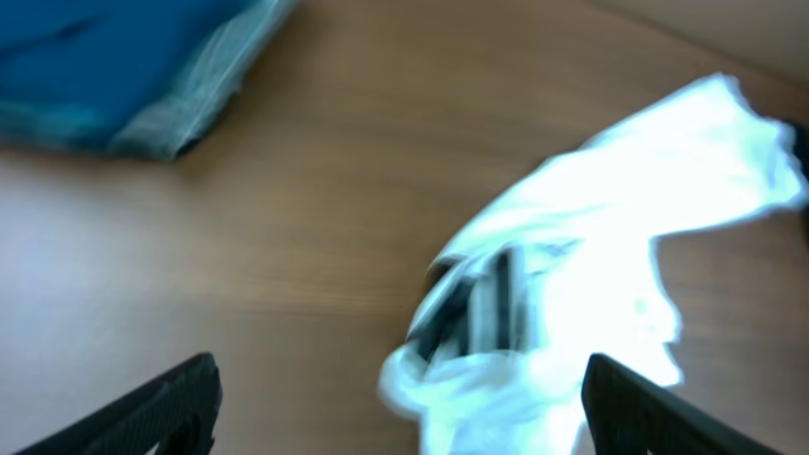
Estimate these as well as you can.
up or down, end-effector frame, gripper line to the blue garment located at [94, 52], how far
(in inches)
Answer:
up by 2.5
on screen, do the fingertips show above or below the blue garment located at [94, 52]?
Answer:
below
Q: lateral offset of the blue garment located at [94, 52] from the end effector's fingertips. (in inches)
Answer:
left by 5.8
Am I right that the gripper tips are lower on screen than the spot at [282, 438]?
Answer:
no
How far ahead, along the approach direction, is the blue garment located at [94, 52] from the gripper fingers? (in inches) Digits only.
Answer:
5.5
